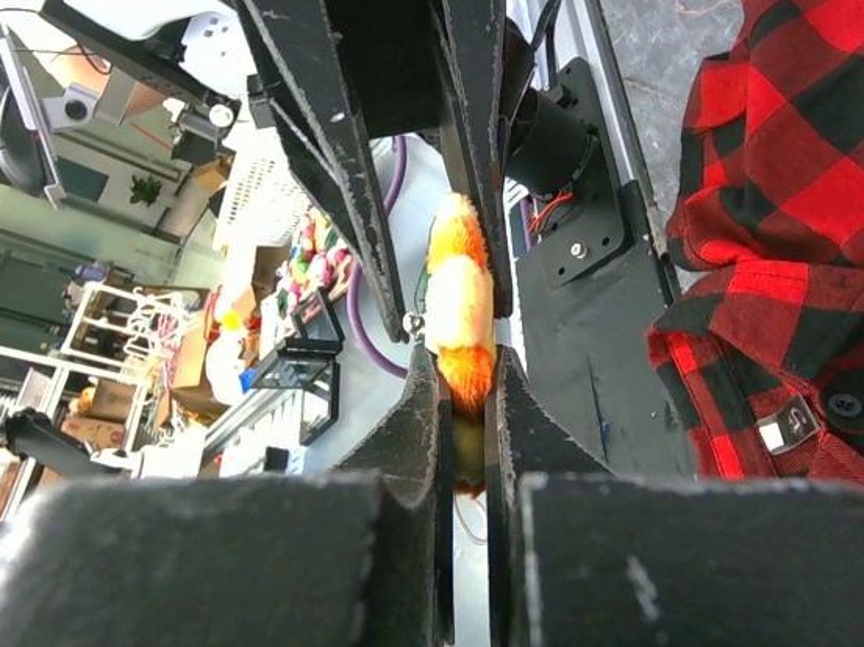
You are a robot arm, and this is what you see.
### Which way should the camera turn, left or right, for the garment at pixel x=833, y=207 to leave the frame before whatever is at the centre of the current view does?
left

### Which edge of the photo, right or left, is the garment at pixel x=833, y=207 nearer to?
right

